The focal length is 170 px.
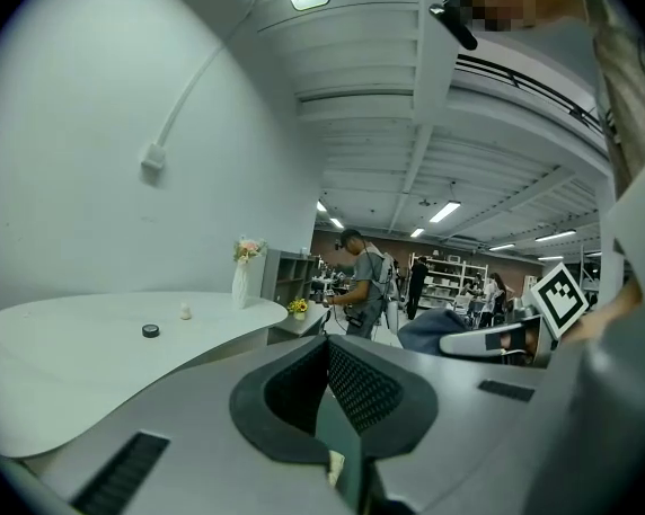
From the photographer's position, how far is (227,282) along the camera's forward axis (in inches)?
41.72

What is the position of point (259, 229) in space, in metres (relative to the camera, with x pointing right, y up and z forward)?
(-0.495, 0.223, 1.303)

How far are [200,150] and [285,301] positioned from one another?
5.361 ft

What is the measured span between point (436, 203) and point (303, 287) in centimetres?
330.3

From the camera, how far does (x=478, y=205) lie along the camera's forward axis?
275.2 cm

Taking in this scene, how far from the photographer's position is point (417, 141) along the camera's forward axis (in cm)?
155.7

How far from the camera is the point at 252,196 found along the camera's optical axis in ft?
3.760

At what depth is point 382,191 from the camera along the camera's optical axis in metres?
3.017

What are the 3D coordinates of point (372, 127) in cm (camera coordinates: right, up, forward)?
(59.1, 154.9, 170.2)

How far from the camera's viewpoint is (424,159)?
2.027m

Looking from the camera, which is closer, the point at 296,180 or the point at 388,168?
the point at 296,180

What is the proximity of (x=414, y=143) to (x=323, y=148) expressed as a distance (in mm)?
1241

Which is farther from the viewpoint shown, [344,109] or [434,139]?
[434,139]

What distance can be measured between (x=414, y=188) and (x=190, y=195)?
3.468 m

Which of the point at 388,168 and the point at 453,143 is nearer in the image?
the point at 453,143

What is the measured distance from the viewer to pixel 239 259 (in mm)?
667

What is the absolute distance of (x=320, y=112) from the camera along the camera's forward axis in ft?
4.533

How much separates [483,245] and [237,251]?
6093mm

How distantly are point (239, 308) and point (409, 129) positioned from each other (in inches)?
92.55

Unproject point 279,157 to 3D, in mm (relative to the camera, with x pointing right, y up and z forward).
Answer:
(-378, 868, 1333)

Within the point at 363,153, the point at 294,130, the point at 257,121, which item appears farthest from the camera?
the point at 363,153

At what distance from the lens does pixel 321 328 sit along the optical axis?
6.766ft

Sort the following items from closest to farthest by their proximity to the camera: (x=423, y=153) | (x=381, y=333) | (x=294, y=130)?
(x=294, y=130) → (x=423, y=153) → (x=381, y=333)
